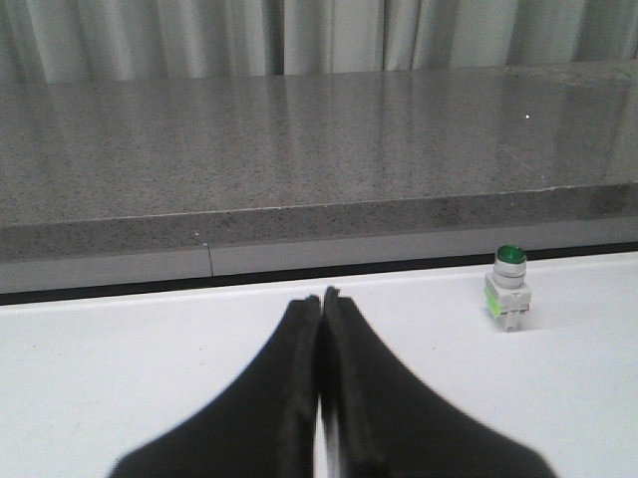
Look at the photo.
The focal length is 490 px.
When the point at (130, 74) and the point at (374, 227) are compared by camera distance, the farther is the point at (130, 74).
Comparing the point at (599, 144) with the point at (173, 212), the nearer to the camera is the point at (173, 212).
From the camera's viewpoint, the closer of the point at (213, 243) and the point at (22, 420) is the point at (22, 420).
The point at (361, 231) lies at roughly 523mm from the camera.
